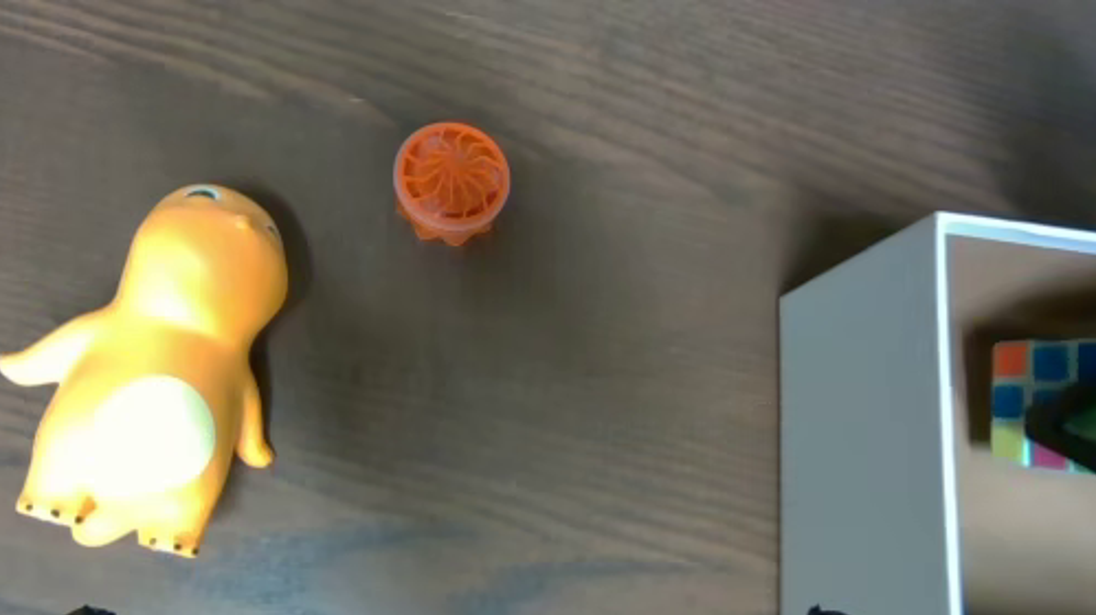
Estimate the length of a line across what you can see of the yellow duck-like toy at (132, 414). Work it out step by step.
Physical span ≈ 11.8 cm
Opposite edges: (121, 537), (152, 209)
Span in the image = √((152 − 121)² + (537 − 209)²) = 329 px
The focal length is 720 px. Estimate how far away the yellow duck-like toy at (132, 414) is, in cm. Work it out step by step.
Distance from the camera = focal length × physical span ÷ span in the image = 720 × 11.8 ÷ 329 = 25.8 cm
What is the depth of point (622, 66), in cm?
36.2
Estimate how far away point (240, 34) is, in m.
0.340
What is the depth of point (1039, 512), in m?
0.346
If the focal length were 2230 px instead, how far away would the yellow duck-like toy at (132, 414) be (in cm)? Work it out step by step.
Distance from the camera = focal length × physical span ÷ span in the image = 2230 × 11.8 ÷ 329 = 80.0 cm
